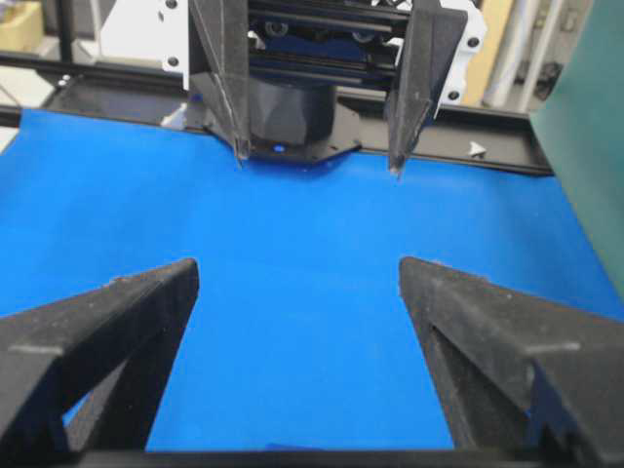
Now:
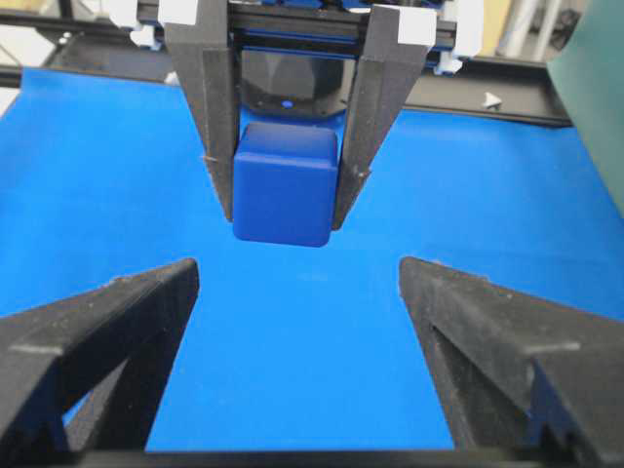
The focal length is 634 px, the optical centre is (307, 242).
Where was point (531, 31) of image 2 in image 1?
[516, 82]
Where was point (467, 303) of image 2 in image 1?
on the gripper
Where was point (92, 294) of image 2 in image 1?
on the gripper
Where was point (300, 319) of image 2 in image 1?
[288, 358]
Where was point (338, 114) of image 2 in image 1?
[329, 159]
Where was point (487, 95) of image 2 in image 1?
[472, 144]
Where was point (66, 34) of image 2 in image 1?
[66, 76]
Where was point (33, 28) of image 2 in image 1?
[33, 70]
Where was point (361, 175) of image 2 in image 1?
moved
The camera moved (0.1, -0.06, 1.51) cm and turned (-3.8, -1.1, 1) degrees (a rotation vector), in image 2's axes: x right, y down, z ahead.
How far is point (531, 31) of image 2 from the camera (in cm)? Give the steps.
In image 1: (516, 82)
Lens distortion: small
With the camera's turn undone = (516, 82) rotated by (3.8, 1.1, -1) degrees = (531, 31)
Disparity in x = 531 - 531 = 0 px, too small to triangulate
Estimated depth ≈ 240.5 cm
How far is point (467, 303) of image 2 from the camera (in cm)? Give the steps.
In image 1: it moves with the camera, so can't triangulate
Estimated depth ≈ 11.1 cm
